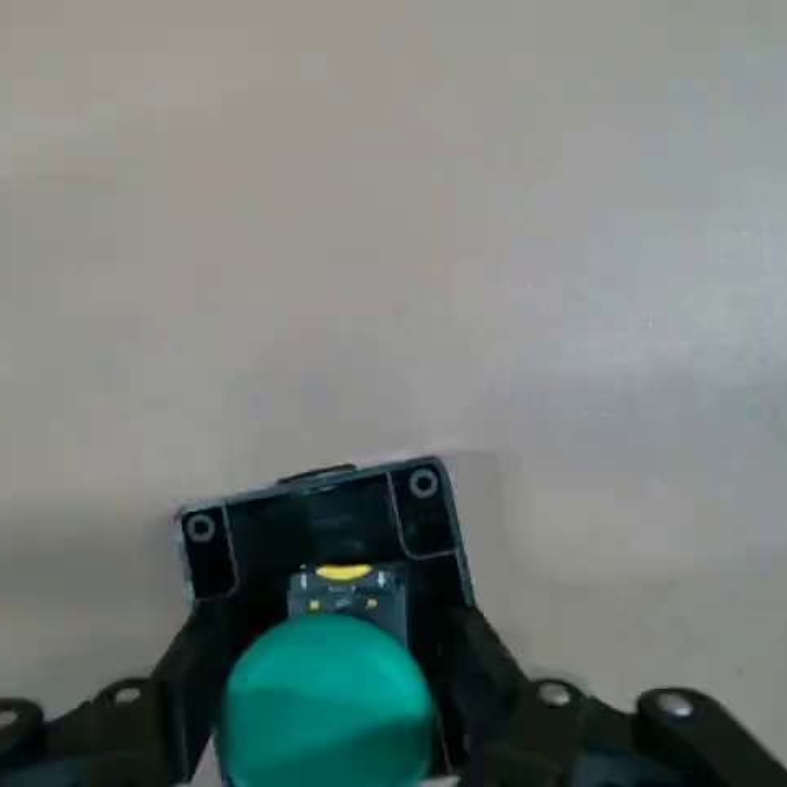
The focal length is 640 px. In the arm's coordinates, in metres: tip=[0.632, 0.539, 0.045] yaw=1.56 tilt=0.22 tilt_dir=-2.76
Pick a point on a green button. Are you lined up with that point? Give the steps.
Green button: at (325, 705)
Where the gripper would land: (346, 618)
Offset right in the picture: about 0.000 m
Offset up in the picture: about -0.007 m
Picture right, in the arm's axes = (cos(yaw), sin(yaw)) = (cos(1.56), sin(1.56)) = (0.011, 1.000)
Picture up, in the arm's axes = (-sin(yaw), cos(yaw)) = (-1.000, 0.011)
Move = offset right * picture right + offset up * picture up = 0.000 * (0.011, 1.000) + (-0.007) * (-1.000, 0.011) = (0.007, 0.000) m
Goal = tip + move = (0.632, 0.539) + (0.007, 0.000) = (0.639, 0.539) m
Distance to move = sqrt(0.007^2 + 0.000^2) = 0.007 m
Lined up (within 0.02 m)? 0.007 < 0.02, so yes
